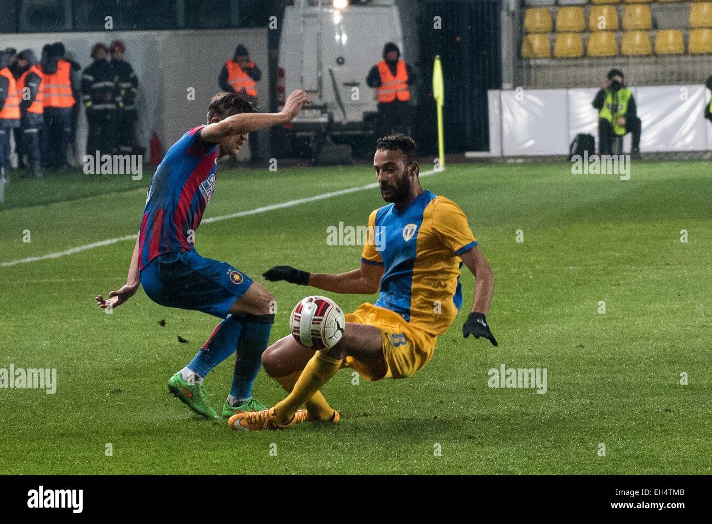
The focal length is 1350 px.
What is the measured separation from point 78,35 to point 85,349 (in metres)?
20.8

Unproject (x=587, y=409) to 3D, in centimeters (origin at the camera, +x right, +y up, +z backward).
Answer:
(111, -71, -648)

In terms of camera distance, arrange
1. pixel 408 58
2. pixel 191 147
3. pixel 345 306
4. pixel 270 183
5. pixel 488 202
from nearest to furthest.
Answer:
pixel 191 147 < pixel 345 306 < pixel 488 202 < pixel 270 183 < pixel 408 58

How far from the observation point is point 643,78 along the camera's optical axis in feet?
93.6

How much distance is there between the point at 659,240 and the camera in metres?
13.2

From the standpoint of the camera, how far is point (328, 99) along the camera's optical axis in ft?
83.4

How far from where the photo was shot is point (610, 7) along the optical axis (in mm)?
29344

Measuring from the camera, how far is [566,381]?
714 cm

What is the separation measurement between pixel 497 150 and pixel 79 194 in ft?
30.2

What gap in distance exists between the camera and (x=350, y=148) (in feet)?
85.5

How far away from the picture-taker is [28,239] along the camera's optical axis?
14.6m

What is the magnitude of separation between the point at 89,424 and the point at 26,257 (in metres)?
6.97

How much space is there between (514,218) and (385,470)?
10.3 m

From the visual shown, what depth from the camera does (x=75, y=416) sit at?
6555 mm

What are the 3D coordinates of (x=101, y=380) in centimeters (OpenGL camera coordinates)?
(-140, -65, -742)

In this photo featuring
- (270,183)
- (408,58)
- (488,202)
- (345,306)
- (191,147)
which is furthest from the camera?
(408,58)

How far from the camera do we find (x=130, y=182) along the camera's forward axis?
2244 cm

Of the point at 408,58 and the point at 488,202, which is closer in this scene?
the point at 488,202

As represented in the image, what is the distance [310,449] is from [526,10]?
24.8m

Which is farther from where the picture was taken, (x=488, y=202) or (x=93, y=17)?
(x=93, y=17)

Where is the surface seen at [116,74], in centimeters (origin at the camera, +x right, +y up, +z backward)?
(-468, 366, -2641)

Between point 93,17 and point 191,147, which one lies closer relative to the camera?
point 191,147

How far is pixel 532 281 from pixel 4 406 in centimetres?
510
